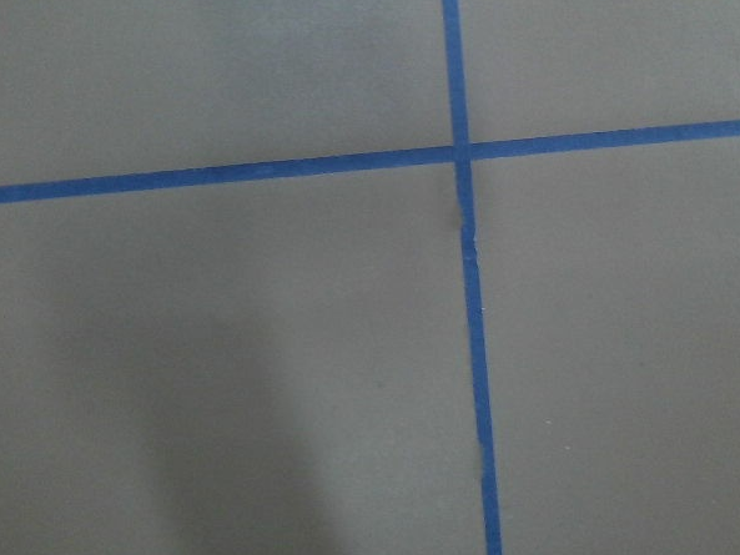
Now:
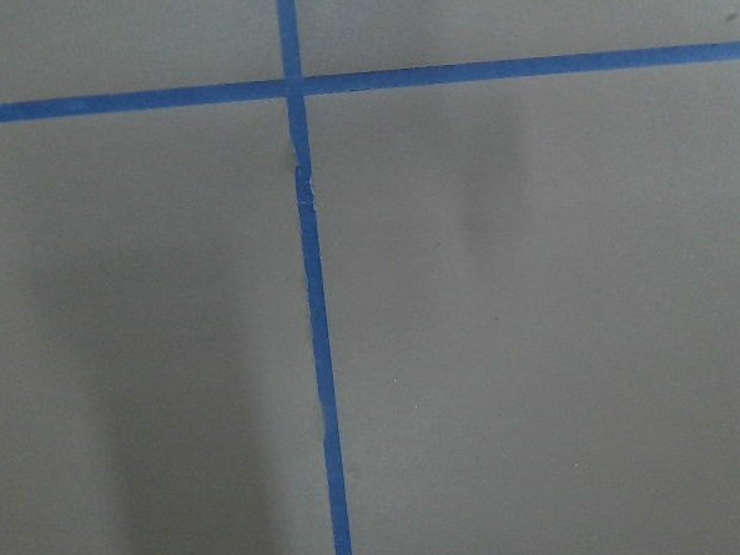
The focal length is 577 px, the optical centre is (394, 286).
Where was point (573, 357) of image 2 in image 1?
[713, 401]
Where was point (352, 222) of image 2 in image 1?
[512, 276]
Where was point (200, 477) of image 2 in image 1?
[367, 513]
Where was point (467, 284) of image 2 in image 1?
[616, 334]
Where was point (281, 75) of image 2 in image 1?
[450, 142]
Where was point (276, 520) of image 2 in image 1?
[436, 554]
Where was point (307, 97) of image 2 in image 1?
[473, 162]
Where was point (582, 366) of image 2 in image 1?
[721, 410]
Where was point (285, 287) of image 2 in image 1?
[449, 336]
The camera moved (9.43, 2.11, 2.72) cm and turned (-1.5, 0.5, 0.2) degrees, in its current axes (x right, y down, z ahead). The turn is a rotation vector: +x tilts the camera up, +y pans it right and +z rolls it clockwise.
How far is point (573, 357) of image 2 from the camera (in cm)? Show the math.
Match in image 1: (713, 401)
Lens distortion: small
Without the rotation = (713, 401) rotated by (1.5, -0.5, -0.2) degrees = (705, 384)
Parallax in x = 705 - 573 = 132 px
Pixels from centre = 705 - 394 = 311 px
Depth = (focal length × move right - pixels from centre × move ahead) / parallax = (577 × 9.43 - 311 × 2.72) / 132 = (5441.11 - 845.92) / 132 = 4595.19 / 132 = 34.8 cm
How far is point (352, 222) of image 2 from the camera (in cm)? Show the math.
Match in image 1: (512, 276)
Lens distortion: small
Without the rotation = (512, 276) rotated by (1.5, -0.5, -0.2) degrees = (507, 261)
Parallax in x = 507 - 352 = 155 px
Pixels from centre = 507 - 394 = 113 px
Depth = (focal length × move right - pixels from centre × move ahead) / parallax = (577 × 9.43 - 113 × 2.72) / 155 = (5441.11 - 307.36) / 155 = 5133.75 / 155 = 33.1 cm
